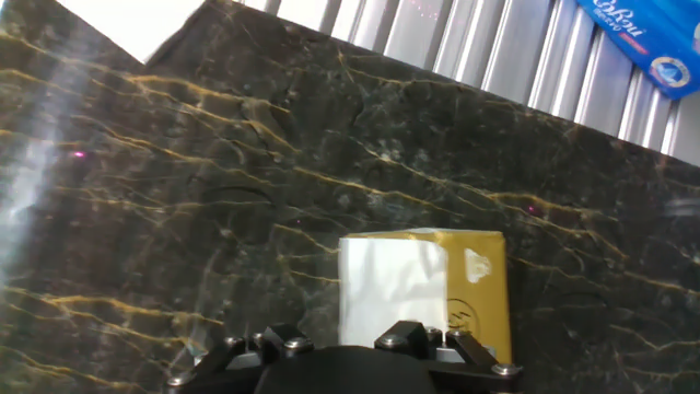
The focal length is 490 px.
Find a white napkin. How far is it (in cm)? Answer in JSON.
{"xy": [392, 268], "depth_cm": 27.9}
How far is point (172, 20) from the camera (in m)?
0.326
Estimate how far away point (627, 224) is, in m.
0.373
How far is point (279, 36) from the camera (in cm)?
33.8
